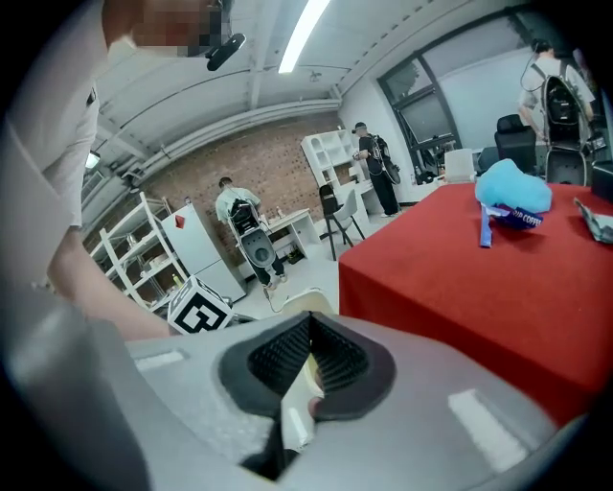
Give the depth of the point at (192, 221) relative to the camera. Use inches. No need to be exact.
62
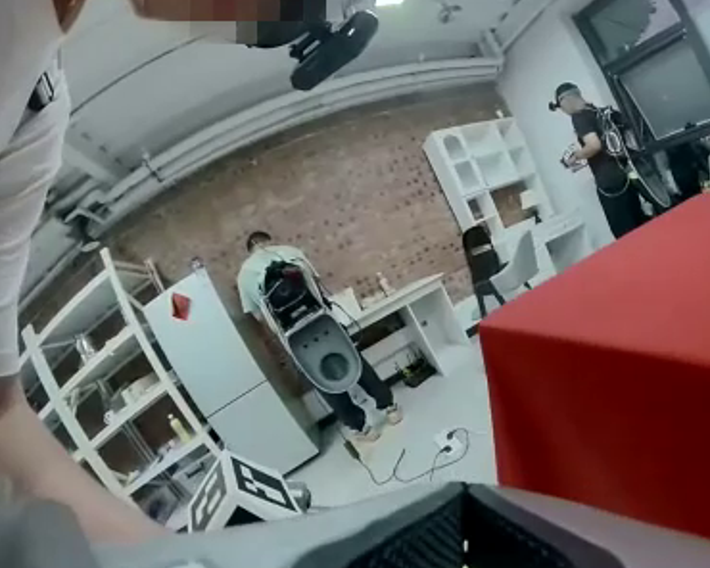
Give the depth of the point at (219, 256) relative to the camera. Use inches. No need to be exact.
102
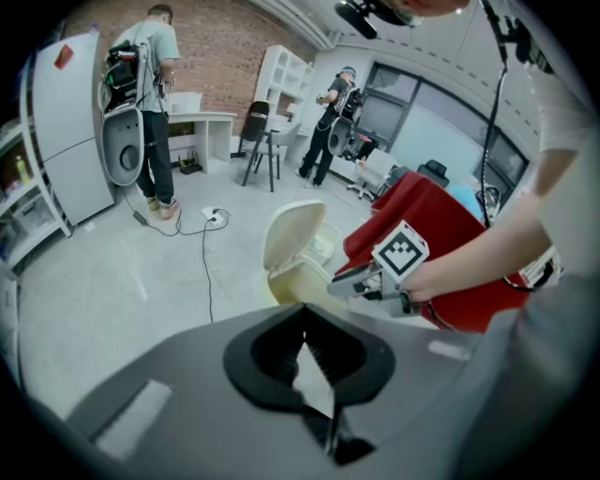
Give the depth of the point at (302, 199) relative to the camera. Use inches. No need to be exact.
65
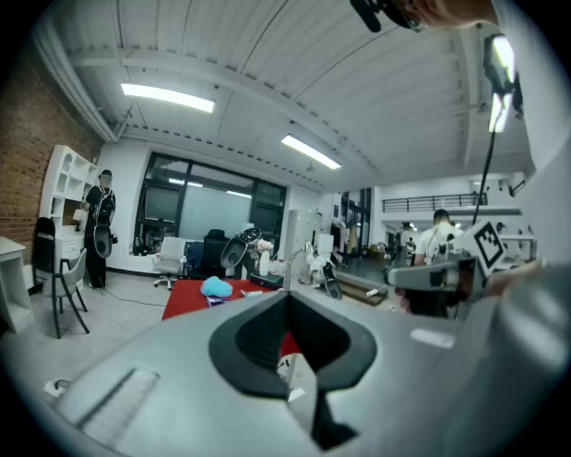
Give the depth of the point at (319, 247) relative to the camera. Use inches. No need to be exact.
149
